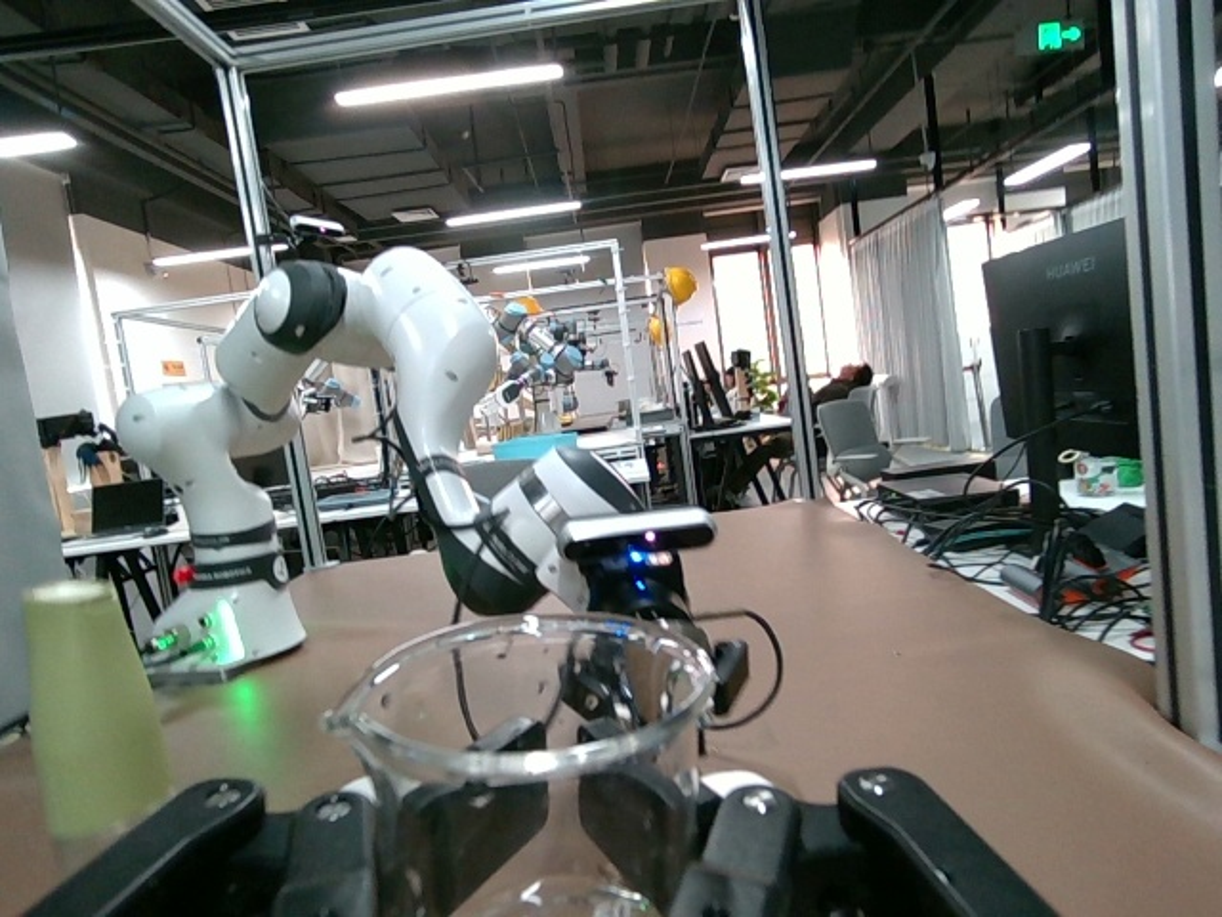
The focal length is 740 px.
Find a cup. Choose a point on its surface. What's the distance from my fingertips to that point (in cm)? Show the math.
Where the fingertips would meet: at (566, 731), depth ~ 16.4 cm
Cup: at (587, 816), depth ~ 10.1 cm
Ahead = object depth - fingertip depth = 10.1 - 16.4 = -6.3 cm
Right of the fingertips ~ 0.7 cm
Down from the fingertips ~ -1.1 cm
Total distance = sqrt(ahead**2 + right**2 + down**2) = sqrt((-6.3)**2 + 0.7**2 + (-1.1)**2) = 6.4 cm
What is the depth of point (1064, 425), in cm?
110.7
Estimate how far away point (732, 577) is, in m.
1.152
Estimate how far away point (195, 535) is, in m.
1.007
